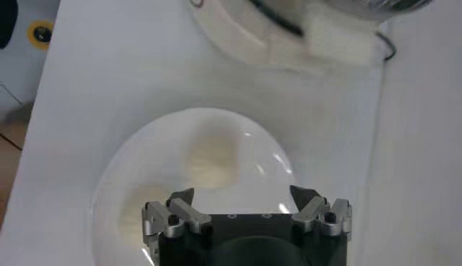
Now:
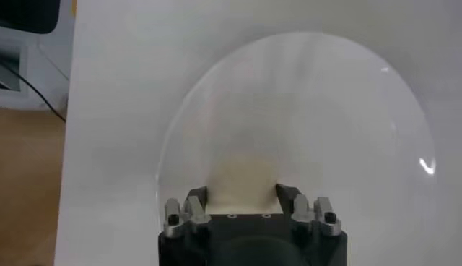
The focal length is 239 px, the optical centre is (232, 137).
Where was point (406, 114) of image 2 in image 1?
[279, 166]
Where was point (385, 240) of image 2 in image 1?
hidden
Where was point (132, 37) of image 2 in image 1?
[85, 98]
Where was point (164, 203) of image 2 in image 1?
[94, 222]
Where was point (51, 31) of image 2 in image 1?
[3, 48]
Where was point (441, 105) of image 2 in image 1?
[307, 159]
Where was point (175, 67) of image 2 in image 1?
[115, 122]
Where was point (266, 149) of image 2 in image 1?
[179, 185]
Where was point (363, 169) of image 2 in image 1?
[249, 202]
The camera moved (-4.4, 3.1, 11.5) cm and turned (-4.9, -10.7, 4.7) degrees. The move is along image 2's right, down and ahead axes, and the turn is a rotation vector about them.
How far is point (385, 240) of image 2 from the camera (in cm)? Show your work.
In image 1: hidden, so can't triangulate
Depth by eye: about 28.6 cm
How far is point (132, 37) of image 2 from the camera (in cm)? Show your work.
In image 1: (85, 98)
Lens distortion: small
Corrected for the turn = (85, 98) rotated by (4.9, 10.7, -4.7) degrees = (136, 91)
Shift in y = 91 - 37 = 54 px
Pixels from centre = 91 - 137 = -46 px
Depth = (focal length * move down - pixels from centre * move ahead) / shift = (239 * 3.1 - (-46) * 11.5) / 54 = (740.9 - (-529)) / 54 = 1269.9 / 54 = 23.5 cm
